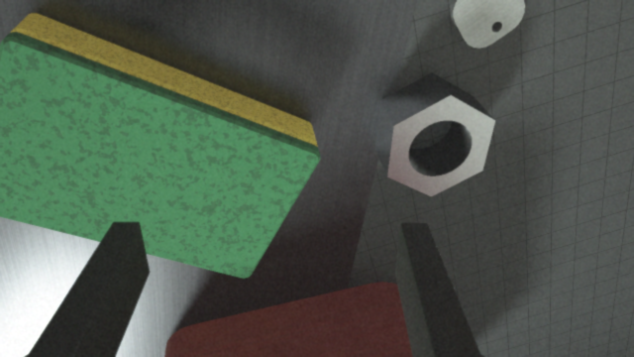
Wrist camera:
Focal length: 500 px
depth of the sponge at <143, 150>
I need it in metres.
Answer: 0.167 m
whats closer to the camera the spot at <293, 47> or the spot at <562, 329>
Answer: The spot at <293, 47>
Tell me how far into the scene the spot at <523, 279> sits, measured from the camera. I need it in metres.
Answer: 0.273 m
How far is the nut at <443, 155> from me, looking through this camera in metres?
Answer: 0.205 m
